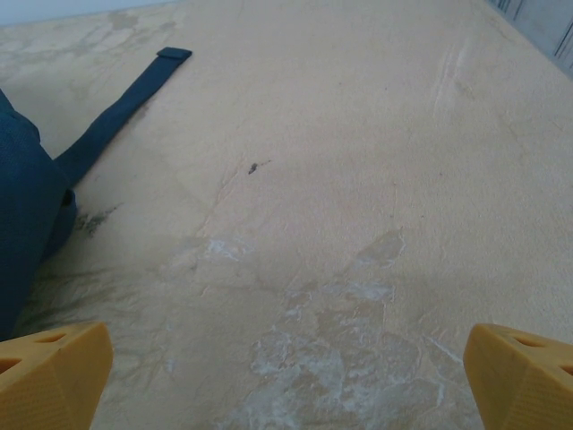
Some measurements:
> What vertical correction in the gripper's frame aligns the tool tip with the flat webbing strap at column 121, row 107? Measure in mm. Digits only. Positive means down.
-26
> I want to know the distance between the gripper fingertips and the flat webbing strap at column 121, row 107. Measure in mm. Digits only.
227
